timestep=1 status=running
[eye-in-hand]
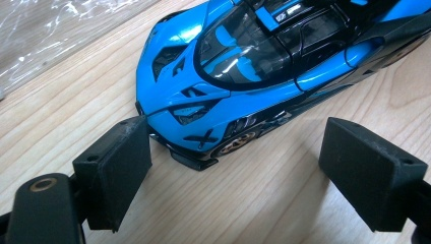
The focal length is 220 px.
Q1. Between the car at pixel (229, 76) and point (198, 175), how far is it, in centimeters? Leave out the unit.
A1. 4.7

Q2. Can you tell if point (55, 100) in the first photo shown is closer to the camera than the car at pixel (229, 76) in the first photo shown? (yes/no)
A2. no

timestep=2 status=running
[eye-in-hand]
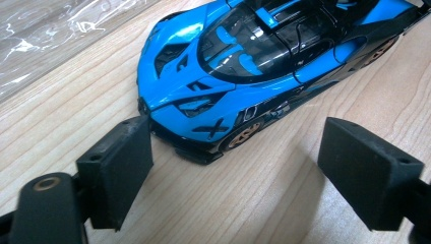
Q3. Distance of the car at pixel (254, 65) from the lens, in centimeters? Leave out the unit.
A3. 8.8

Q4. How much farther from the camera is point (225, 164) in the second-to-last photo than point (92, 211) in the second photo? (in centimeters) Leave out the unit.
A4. 3.9

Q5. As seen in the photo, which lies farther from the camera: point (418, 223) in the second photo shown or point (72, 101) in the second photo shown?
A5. point (72, 101) in the second photo shown

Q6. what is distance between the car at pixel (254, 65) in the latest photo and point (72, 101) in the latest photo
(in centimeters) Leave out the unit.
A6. 9.5

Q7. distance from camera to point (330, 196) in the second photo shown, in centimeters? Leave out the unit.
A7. 9.9

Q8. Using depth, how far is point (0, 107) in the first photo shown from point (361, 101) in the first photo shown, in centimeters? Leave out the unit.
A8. 18.8

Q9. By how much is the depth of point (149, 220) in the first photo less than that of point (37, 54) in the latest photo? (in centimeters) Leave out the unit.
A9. 3.3

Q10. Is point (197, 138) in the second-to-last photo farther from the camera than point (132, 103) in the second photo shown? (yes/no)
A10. no

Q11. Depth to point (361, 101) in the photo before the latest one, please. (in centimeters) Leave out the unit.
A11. 11.5

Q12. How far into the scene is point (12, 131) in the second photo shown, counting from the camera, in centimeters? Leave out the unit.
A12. 10.7

